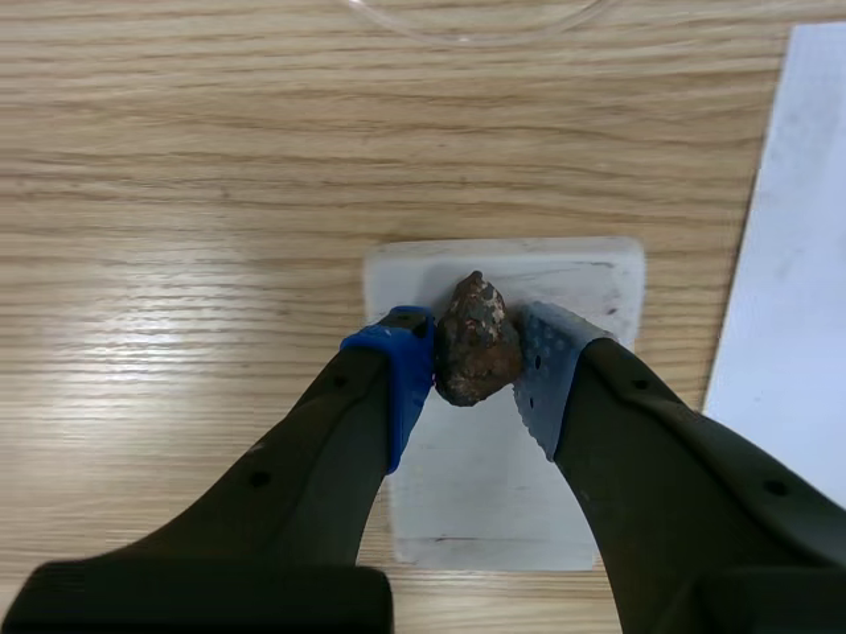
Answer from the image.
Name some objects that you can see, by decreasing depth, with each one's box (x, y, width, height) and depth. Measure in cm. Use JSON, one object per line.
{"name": "white rectangular tray", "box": [365, 238, 280, 333], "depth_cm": 13.4}
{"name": "white paper sheet", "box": [706, 22, 140, 485], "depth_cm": 13.0}

